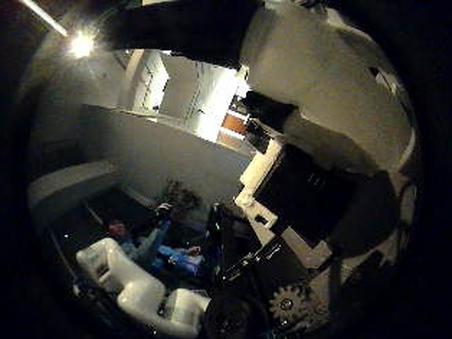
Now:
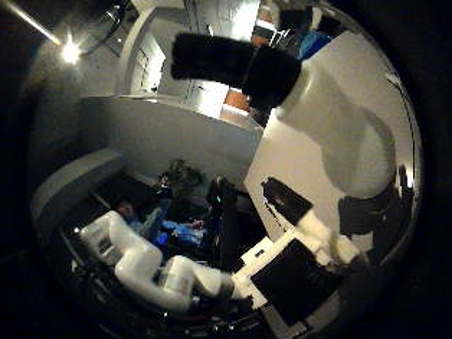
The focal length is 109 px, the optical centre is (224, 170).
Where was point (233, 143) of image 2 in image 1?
[231, 167]
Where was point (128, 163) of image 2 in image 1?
[124, 179]
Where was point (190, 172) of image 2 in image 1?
[186, 194]
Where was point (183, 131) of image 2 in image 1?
[181, 153]
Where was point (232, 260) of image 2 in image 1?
[233, 289]
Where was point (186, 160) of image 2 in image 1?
[182, 182]
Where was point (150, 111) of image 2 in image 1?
[150, 129]
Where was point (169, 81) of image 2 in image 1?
[170, 102]
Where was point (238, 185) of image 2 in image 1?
[236, 210]
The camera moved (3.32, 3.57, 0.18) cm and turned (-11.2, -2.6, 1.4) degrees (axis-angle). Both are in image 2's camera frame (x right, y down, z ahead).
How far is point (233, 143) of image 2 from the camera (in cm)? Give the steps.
Same point in image 1: (231, 167)
Lens distortion: small
With the camera's turn undone = (231, 167) rotated by (11.2, 2.6, -1.4) degrees = (236, 145)
Parallax in x = 236 - 233 = 3 px, too small to triangulate
Depth ≈ 180.1 cm
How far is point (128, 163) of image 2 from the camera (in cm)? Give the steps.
Same point in image 1: (124, 179)
Lens distortion: too large to triangulate
Depth ≈ 236.3 cm
